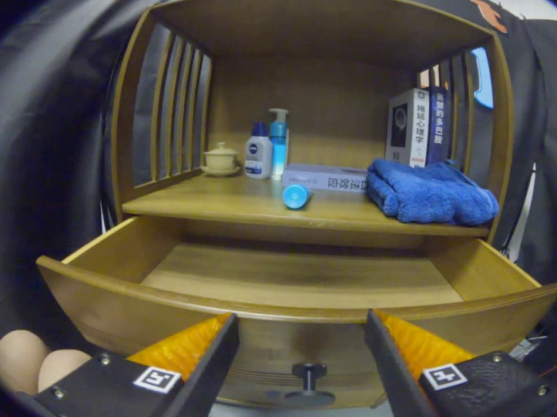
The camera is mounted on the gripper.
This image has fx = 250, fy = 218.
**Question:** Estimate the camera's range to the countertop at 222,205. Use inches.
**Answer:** Looks like 13 inches.

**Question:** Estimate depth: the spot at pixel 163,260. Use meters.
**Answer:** Close to 0.40 meters.

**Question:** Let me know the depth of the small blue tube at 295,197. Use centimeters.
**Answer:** The depth is 32 centimeters.

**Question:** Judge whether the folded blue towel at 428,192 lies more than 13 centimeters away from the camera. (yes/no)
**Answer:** yes

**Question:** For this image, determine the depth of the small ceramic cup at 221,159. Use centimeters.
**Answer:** Roughly 54 centimeters.

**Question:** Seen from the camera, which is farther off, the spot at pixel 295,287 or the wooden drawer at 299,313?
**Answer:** The spot at pixel 295,287 is deeper.

